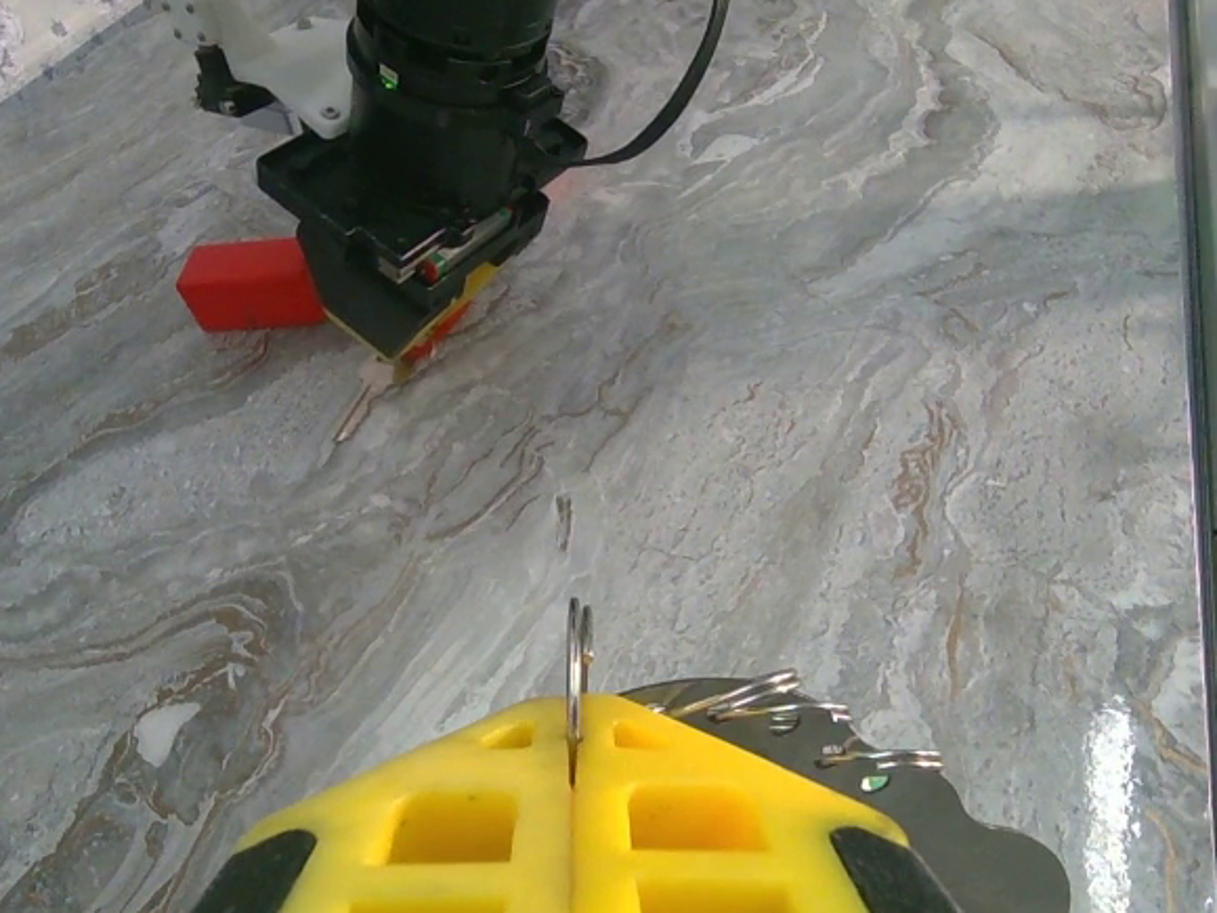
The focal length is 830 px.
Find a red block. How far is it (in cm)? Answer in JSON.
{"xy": [240, 286], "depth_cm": 36.5}
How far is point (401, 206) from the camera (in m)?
0.264
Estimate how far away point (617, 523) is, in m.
0.290
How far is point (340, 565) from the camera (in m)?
0.296
